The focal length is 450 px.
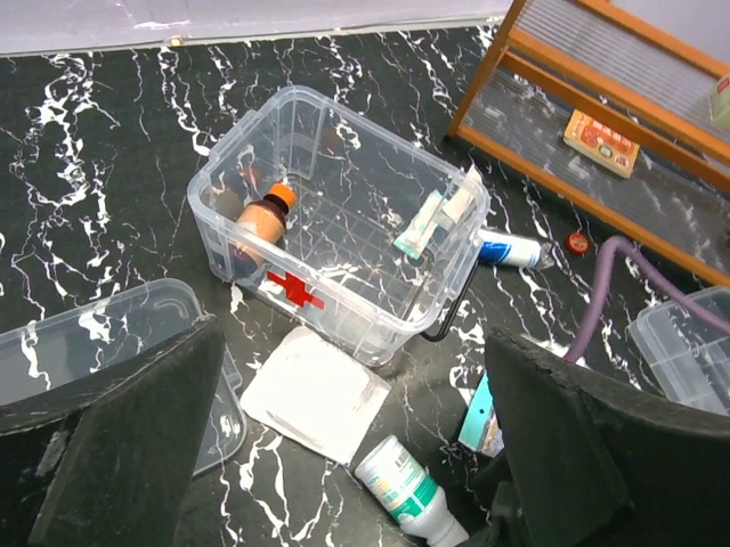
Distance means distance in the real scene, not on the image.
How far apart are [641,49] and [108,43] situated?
0.610m

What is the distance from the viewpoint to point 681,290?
1.805 ft

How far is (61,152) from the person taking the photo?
1.530 feet

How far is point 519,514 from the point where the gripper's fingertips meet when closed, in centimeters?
18.0

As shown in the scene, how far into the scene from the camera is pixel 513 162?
1.818 ft

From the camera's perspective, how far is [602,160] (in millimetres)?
602

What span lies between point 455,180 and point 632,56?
0.255 m

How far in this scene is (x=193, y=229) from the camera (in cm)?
45.7

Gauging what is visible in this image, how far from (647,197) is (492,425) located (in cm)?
41.0

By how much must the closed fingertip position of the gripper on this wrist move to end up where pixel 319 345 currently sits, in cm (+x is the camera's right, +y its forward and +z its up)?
(-3.3, 27.5, -4.7)

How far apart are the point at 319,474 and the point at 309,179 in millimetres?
308

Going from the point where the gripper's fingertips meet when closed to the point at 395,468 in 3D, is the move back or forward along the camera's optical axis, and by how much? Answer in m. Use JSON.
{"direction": "forward", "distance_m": 0.206}

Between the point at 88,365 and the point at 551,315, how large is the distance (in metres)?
0.465

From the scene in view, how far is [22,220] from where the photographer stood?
42.7 centimetres

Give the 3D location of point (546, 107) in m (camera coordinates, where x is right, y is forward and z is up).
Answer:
(0.275, 0.642, 0.245)

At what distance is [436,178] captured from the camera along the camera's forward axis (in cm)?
40.6

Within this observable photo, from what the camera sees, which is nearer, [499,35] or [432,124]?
[499,35]

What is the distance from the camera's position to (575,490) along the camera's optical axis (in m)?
0.087

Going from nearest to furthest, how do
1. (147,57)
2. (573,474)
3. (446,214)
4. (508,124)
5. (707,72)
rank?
(573,474), (446,214), (707,72), (147,57), (508,124)

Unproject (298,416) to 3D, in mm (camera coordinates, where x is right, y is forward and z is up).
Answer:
(-51, 389, -122)

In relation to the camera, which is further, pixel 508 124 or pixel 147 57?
pixel 508 124

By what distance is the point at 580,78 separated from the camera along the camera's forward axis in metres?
0.433

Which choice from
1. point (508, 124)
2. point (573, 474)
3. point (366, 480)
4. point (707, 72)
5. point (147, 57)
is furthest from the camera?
point (508, 124)

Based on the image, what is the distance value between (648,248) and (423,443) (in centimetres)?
39.7

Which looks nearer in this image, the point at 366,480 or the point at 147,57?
the point at 366,480

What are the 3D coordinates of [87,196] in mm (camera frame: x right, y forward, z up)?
(-274, 450, 81)

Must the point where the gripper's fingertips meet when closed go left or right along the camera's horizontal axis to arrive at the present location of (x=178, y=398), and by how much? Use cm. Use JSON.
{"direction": "left", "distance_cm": 4.4}
